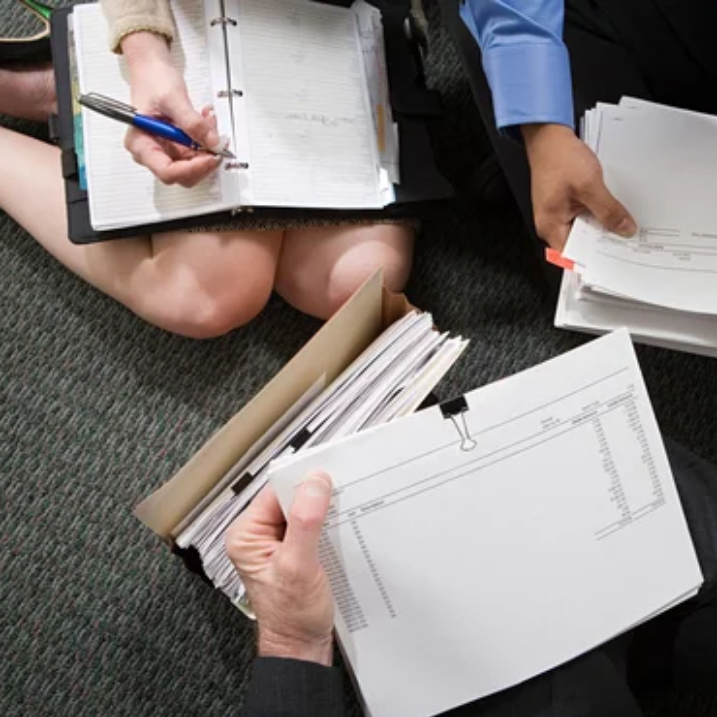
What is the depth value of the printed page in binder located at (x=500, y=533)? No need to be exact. About 82 cm.
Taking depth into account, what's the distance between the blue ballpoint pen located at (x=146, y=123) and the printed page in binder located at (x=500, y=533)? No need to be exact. About 45 cm.
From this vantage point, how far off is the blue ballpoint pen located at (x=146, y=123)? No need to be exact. About 91 cm.
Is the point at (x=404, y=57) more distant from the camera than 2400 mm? Nope.
